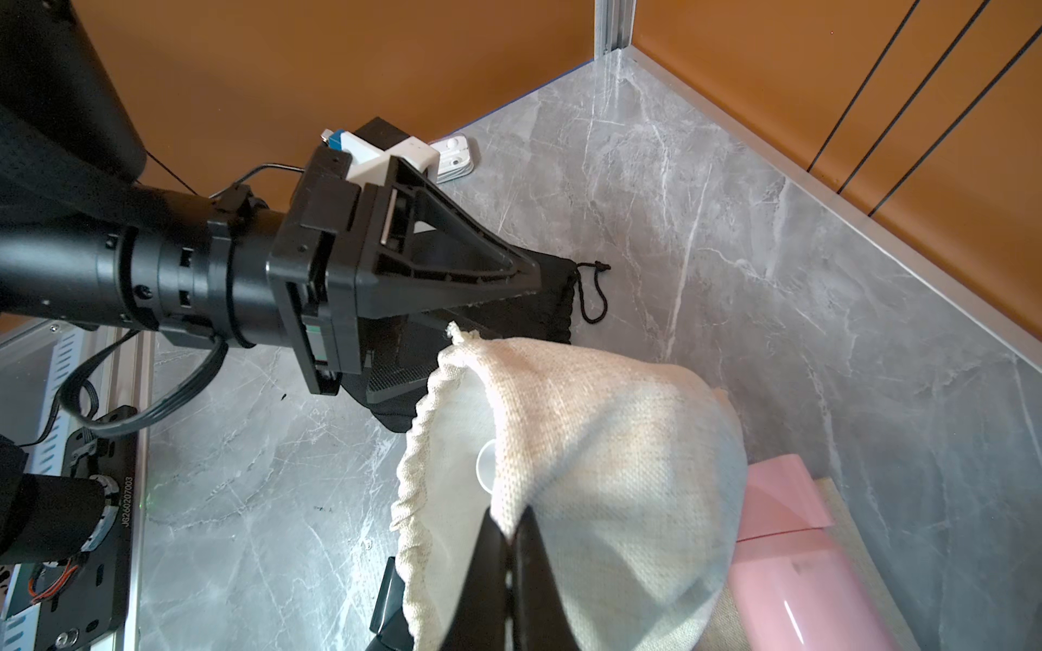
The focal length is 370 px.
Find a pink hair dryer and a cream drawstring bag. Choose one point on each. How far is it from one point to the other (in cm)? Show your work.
Pink hair dryer: at (801, 598), depth: about 18.5 cm
Cream drawstring bag: at (620, 453), depth: about 9.7 cm
Offset across the image: about 15.5 cm
Depth offset = 18.5 - 9.7 = 8.8 cm
Distance = sqrt(offset across the image^2 + depth offset^2) = sqrt(15.5^2 + 8.8^2) = 17.8 cm
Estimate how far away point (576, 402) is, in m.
0.095
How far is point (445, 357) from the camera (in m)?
0.113
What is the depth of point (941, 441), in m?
0.258
